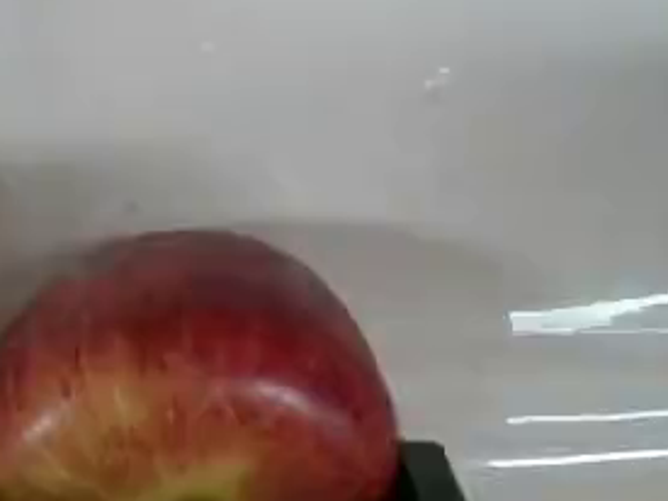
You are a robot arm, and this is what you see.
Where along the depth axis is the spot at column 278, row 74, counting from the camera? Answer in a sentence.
Relative to the camera, the spot at column 278, row 74 sits at a depth of 0.188 metres.

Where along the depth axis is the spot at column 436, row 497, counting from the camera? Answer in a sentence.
Relative to the camera, the spot at column 436, row 497 sits at a depth of 0.129 metres.

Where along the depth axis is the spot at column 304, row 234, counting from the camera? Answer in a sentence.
Relative to the camera, the spot at column 304, row 234 sits at a depth of 0.198 metres.

